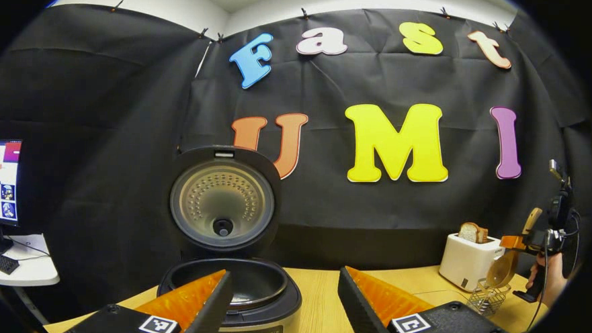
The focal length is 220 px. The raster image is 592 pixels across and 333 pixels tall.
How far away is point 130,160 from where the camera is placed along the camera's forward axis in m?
0.596

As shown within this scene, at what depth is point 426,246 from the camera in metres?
0.562

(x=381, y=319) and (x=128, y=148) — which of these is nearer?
(x=381, y=319)

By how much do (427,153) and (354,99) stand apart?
30.9 cm

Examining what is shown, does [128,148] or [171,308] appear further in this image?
[128,148]

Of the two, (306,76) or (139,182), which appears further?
(306,76)

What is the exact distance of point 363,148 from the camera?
647mm

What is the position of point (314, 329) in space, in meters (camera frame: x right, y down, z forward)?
(0.037, 0.332, 0.282)

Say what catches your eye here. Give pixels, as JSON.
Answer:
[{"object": "rice cooker", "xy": [234, 305]}, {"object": "white toaster", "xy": [468, 260]}, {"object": "wire chopstick holder", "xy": [486, 299]}]

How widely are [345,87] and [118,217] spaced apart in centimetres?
93.8

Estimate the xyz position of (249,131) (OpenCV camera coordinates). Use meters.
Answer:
(-0.166, -0.144, 0.756)

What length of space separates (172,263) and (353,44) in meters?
1.223

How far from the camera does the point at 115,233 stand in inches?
19.82

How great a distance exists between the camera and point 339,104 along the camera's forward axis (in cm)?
69.3

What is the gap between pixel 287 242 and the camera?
66.0cm

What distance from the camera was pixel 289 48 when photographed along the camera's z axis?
80.3cm

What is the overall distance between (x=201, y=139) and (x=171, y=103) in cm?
23.1

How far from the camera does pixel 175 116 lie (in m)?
0.771
